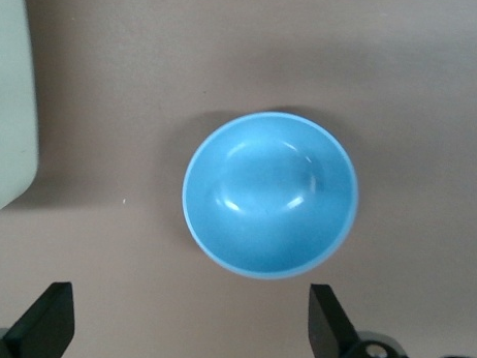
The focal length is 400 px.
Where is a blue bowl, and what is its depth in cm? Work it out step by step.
Location: (271, 182)
Endpoints: (209, 256), (330, 134)
Size in pixels = sqrt((330 - 209)^2 + (256 - 134)^2) = 172 px
Actual size: about 13.6 cm
Distance = focal length * actual size / size in pixels = 400 * 13.6 / 172 = 31.6 cm
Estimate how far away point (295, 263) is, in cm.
33.4
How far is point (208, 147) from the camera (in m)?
0.32
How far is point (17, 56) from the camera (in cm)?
29.4
